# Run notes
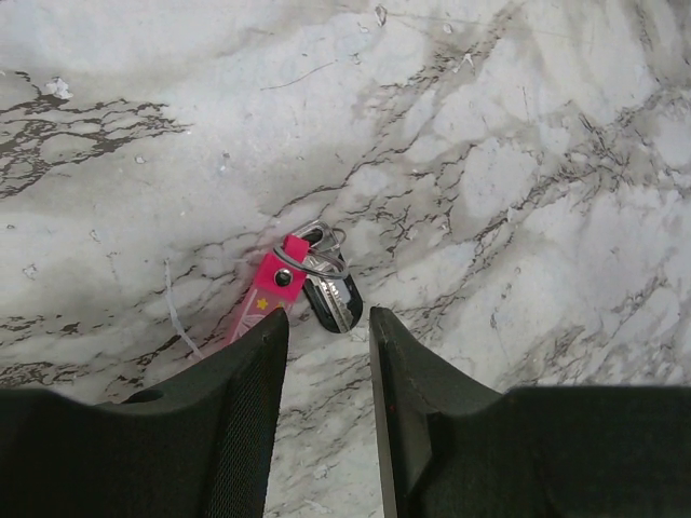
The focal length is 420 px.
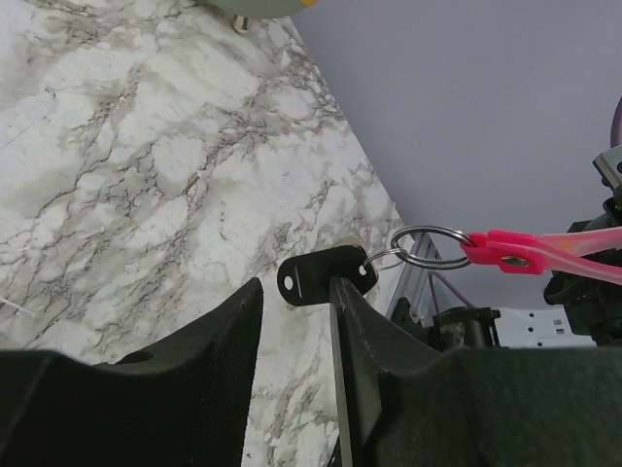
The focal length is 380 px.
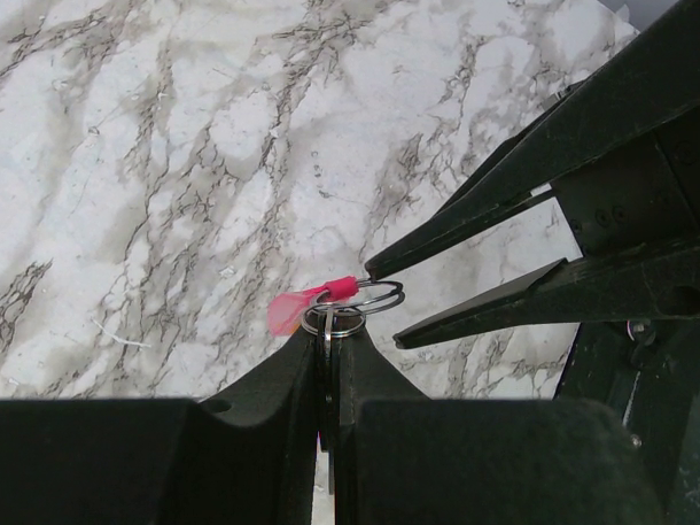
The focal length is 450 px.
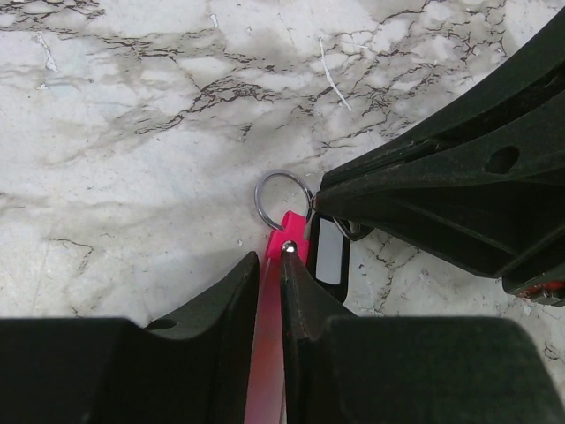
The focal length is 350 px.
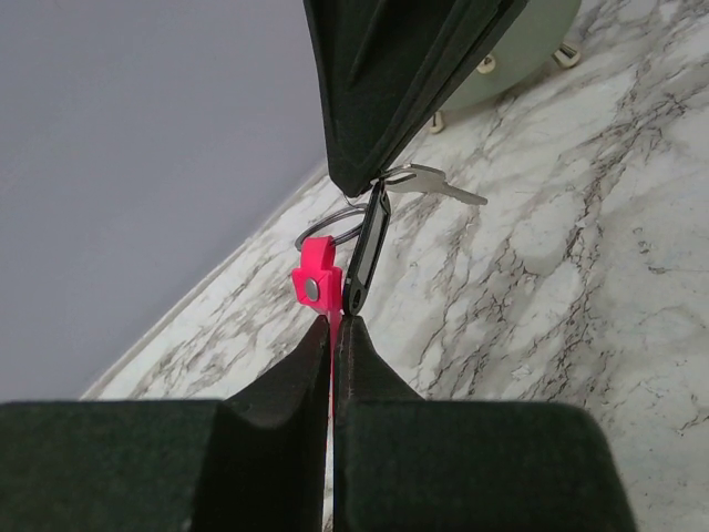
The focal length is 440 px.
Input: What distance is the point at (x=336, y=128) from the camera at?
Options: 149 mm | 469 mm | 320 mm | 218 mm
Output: 149 mm
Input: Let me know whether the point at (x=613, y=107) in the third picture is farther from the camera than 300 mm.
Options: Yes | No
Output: No
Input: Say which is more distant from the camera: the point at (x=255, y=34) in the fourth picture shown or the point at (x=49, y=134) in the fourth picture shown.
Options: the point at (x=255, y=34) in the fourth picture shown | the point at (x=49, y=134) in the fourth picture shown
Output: the point at (x=255, y=34) in the fourth picture shown
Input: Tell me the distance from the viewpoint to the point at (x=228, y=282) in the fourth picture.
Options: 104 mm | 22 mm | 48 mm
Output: 104 mm
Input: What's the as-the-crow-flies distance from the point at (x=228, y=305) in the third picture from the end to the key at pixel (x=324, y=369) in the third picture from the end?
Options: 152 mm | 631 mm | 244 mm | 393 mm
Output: 244 mm
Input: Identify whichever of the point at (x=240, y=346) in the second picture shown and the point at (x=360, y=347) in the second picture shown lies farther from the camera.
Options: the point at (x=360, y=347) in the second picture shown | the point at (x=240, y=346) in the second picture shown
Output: the point at (x=240, y=346) in the second picture shown
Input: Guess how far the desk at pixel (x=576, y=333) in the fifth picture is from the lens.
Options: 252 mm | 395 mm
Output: 252 mm
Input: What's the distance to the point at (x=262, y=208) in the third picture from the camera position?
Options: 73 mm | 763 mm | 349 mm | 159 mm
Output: 349 mm
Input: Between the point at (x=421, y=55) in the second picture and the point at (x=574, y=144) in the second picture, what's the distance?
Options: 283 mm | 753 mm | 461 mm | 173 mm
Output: 283 mm
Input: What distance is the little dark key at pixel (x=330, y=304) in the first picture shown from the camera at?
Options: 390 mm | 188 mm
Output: 188 mm
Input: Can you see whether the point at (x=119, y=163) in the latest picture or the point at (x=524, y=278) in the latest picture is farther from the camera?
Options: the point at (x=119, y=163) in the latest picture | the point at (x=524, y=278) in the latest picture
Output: the point at (x=119, y=163) in the latest picture
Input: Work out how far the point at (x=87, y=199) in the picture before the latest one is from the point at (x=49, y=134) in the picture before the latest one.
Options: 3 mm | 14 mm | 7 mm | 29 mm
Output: 29 mm
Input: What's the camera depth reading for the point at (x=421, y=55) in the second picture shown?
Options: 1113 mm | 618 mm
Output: 618 mm
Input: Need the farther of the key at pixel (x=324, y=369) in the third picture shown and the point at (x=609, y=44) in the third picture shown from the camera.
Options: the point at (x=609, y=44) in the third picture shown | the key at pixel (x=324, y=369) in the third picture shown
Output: the point at (x=609, y=44) in the third picture shown
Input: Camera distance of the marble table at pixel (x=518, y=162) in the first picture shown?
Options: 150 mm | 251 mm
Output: 251 mm
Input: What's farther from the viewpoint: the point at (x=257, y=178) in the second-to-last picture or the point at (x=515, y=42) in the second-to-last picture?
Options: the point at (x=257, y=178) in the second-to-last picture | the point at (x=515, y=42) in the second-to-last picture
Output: the point at (x=515, y=42) in the second-to-last picture
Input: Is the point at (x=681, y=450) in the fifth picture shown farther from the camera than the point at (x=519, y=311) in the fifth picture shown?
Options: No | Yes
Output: No
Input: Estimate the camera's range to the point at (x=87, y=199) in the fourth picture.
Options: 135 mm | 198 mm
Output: 135 mm
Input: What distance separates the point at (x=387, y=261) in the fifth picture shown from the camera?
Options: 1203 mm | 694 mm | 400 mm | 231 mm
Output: 400 mm
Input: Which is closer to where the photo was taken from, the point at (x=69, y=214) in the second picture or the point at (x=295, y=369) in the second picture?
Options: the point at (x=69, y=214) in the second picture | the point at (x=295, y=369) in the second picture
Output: the point at (x=69, y=214) in the second picture
